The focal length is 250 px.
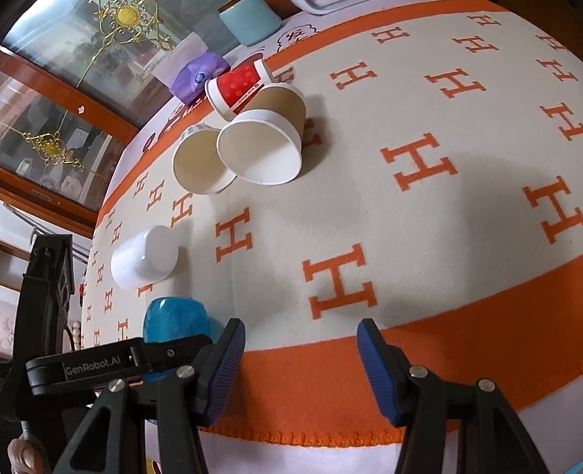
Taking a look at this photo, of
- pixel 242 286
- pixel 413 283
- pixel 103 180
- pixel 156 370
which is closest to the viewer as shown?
pixel 156 370

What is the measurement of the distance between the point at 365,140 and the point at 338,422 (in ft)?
0.706

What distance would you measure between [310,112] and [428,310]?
21.9cm

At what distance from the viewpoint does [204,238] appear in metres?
0.253

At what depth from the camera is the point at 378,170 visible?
176 mm

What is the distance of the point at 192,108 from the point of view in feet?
1.480

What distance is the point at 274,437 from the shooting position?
0.139 metres

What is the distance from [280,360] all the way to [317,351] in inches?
1.20

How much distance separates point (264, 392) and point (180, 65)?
24.02 inches

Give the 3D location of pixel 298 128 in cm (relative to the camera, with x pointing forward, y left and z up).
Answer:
(19.3, -0.5, 9.1)

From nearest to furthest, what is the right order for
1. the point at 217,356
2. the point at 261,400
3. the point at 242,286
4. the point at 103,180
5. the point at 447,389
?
the point at 447,389 → the point at 217,356 → the point at 261,400 → the point at 242,286 → the point at 103,180

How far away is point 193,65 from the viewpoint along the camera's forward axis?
0.423 metres

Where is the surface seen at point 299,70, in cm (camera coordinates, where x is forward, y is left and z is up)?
(29.1, -0.9, 23.7)

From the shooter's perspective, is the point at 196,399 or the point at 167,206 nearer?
the point at 196,399

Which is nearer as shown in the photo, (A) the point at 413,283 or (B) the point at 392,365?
(B) the point at 392,365

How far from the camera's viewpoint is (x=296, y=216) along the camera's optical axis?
0.199m

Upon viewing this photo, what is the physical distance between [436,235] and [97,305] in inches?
23.50

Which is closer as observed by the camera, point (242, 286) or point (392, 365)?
point (392, 365)

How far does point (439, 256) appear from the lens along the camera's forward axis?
133mm

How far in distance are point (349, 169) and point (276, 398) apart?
18.4 cm

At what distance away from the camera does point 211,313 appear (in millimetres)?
211

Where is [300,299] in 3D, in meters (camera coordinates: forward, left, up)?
(0.172, -0.006, -0.044)

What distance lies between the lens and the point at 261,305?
7.34 inches
